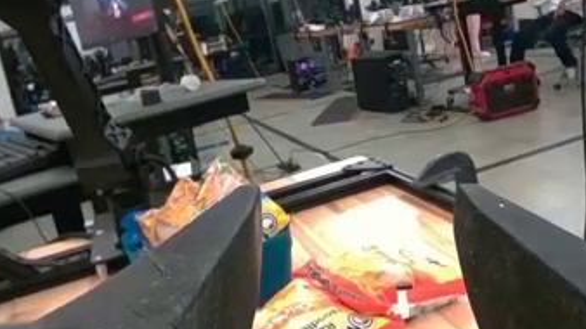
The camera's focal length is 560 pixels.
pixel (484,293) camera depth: 92 millimeters
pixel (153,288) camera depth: 69 millimeters
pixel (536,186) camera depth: 2831 millimeters
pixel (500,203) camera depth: 93 millimeters
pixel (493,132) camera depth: 3788 millimeters
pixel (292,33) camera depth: 5652 millimeters
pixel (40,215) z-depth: 1045 millimeters
